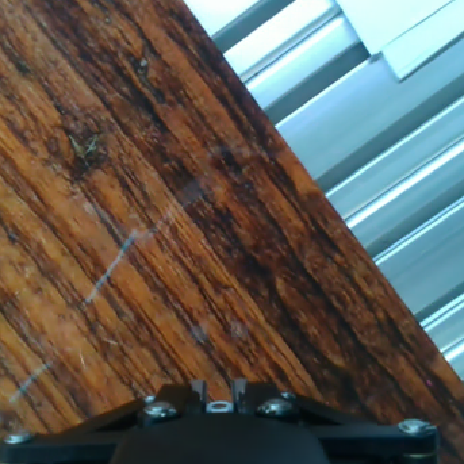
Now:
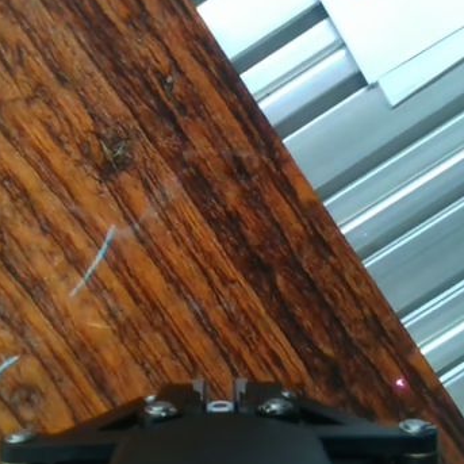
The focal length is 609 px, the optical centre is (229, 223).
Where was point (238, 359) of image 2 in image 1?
[237, 373]
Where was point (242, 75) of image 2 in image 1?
[226, 53]
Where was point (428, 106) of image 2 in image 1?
[441, 77]
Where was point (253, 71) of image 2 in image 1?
[239, 47]
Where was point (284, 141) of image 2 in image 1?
[277, 126]
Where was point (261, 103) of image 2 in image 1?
[249, 84]
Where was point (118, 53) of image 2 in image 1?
[84, 36]
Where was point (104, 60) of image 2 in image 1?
[69, 45]
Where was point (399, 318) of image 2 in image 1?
[418, 321]
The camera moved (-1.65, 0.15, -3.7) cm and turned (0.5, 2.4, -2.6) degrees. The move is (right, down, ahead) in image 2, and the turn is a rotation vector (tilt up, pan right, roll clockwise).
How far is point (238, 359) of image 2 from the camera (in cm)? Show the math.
In image 1: (237, 373)
Lens distortion: small
Corrected for the turn = (237, 373) rotated by (-0.5, -2.4, 2.6) degrees = (205, 378)
Parallax in x = 205 - 238 = -33 px
Pixels from centre = 205 - 229 = -24 px
Depth = (focal length × move right - pixels from centre × move ahead) / parallax = (609 × (-1.65) - (-24) × (-3.7)) / (-33) = (-1004.85 - 88.8) / (-33) = -1093.65 / (-33) = 33.1 cm
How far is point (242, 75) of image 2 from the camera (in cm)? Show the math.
In image 1: (226, 53)
Lens distortion: small
Corrected for the turn = (226, 53) rotated by (-0.5, -2.4, 2.6) degrees = (208, 58)
Parallax in x = 208 - 242 = -34 px
Pixels from centre = 208 - 229 = -21 px
Depth = (focal length × move right - pixels from centre × move ahead) / parallax = (609 × (-1.65) - (-21) × (-3.7)) / (-34) = (-1004.85 - 77.7) / (-34) = -1082.55 / (-34) = 31.8 cm
